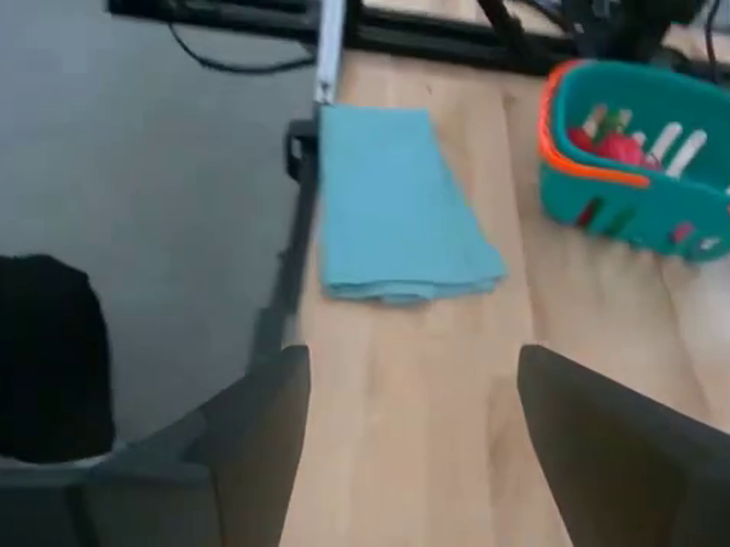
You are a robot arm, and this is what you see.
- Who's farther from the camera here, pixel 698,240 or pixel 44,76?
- Pixel 44,76.
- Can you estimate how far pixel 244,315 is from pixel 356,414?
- 105.3 cm.
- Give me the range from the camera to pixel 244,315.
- 136.3 cm.
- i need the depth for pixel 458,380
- 38.3 cm.
